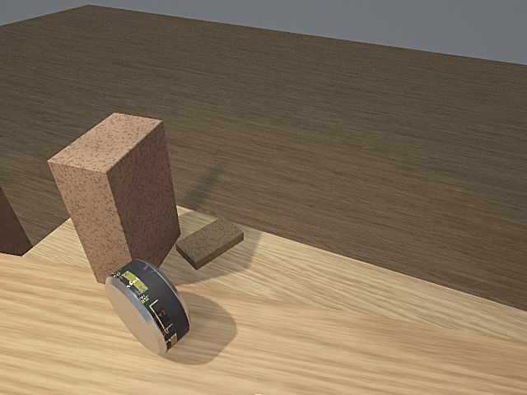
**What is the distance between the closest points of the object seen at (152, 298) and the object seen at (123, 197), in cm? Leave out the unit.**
0.5

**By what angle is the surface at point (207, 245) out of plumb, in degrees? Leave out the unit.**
90

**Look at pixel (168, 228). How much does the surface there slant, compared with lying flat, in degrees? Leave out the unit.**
90

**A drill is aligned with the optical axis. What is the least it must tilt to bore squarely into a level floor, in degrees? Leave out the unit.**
51

